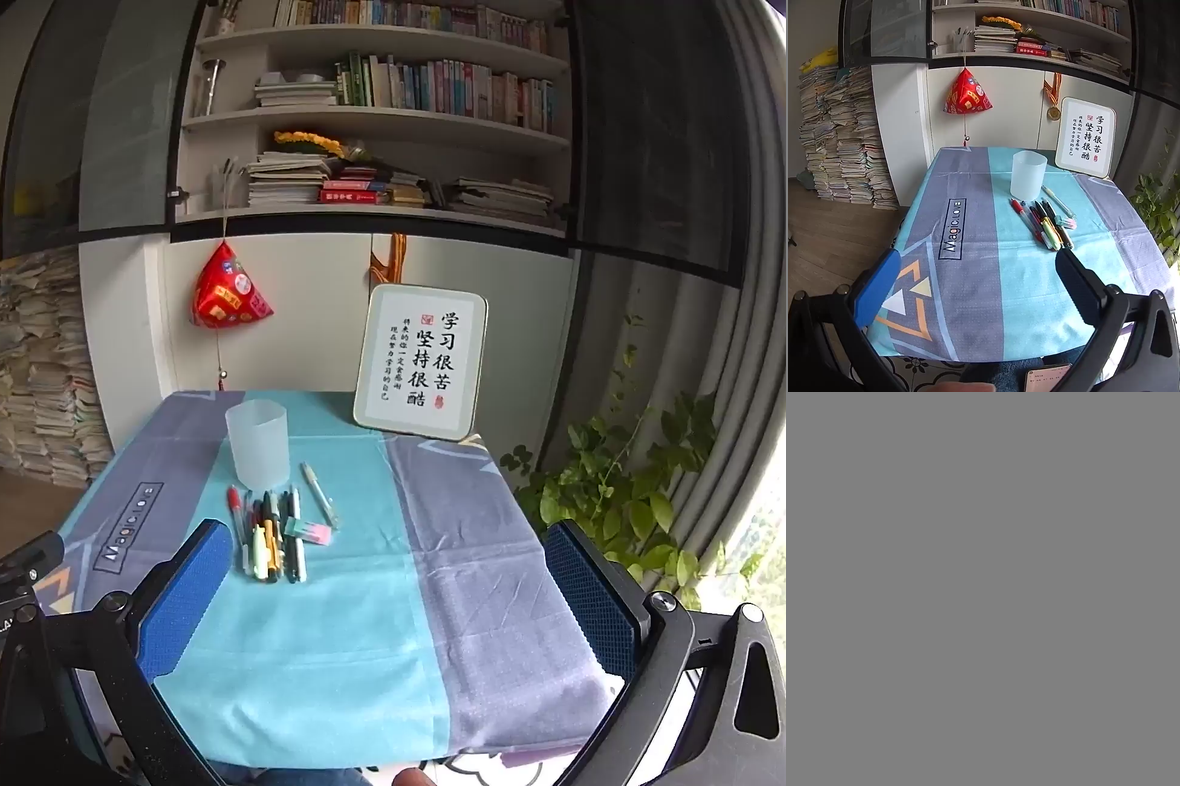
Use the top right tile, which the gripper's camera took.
**Verify: the pale pen at column 1059, row 201 has smaller depth from the camera than the pink-green eraser at column 1066, row 222.**
no

**Between the framed calligraphy board at column 1085, row 137 and the spot at column 974, row 317, which is at greater depth?**
Farther: the framed calligraphy board at column 1085, row 137

**Going by depth from the camera, is the red hanging ornament at column 967, row 93 the nearer one relative to the frosted translucent pen cup at column 1028, row 175?**
no

**Compare the depth of the spot at column 892, row 212 and the spot at column 1098, row 99. Which is farther?**
My answer is the spot at column 892, row 212.

